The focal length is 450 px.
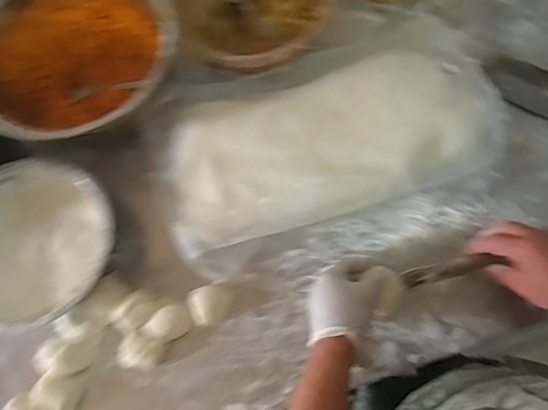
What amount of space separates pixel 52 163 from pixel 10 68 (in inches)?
6.36

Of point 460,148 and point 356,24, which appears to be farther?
point 356,24

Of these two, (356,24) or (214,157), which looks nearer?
(214,157)

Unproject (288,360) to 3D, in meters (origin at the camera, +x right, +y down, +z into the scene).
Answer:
(0.021, 0.207, 0.603)

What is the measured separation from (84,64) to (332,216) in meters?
0.469

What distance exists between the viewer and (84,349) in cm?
62.6

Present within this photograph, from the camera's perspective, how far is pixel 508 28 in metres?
0.713

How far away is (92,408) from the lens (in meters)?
0.626

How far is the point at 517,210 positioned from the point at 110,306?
58.7 cm

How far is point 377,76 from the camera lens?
2.146ft

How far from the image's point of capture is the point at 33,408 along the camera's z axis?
1.928 feet

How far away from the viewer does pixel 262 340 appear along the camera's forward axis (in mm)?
615

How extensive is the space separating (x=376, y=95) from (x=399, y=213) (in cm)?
17.2

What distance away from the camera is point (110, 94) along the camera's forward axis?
2.290ft

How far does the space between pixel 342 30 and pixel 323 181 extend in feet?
0.879

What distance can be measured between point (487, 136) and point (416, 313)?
271 millimetres

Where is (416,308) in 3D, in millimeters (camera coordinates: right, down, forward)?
(193, 140, 597)

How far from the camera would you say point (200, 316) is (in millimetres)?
608

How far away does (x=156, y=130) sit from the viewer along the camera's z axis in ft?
2.262

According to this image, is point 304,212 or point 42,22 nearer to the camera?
point 304,212

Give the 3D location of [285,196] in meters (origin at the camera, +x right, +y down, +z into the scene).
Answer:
(0.017, -0.011, 0.608)
